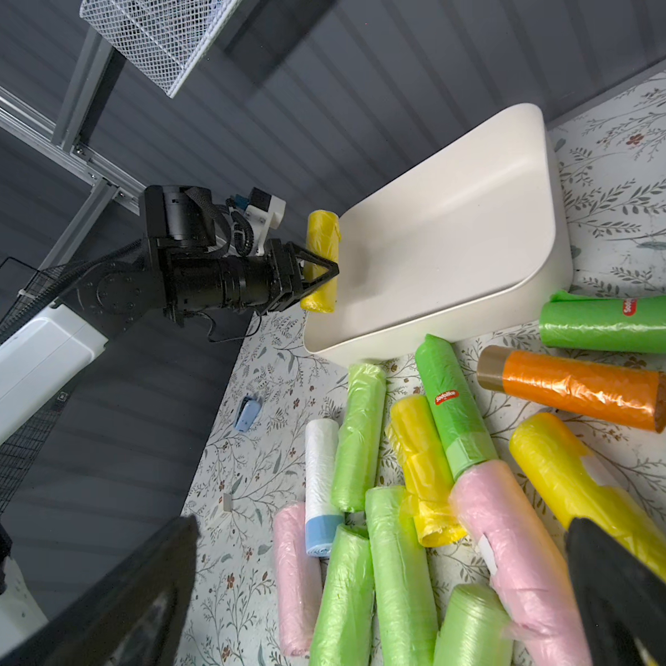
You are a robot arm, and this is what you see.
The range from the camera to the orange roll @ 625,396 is 27.2 cm.
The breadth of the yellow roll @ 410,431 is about 4.3 cm.
